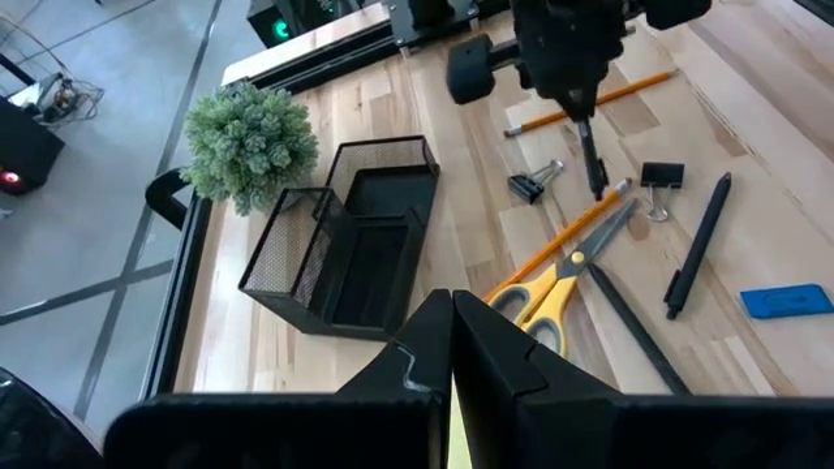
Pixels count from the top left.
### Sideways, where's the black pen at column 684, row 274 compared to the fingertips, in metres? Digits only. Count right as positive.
+0.191

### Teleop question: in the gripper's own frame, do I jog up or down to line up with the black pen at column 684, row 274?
down

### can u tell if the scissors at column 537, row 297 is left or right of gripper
right

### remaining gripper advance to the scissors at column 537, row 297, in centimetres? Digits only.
21.3

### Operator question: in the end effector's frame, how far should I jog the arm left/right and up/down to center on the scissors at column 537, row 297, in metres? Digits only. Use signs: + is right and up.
[+0.086, -0.109]

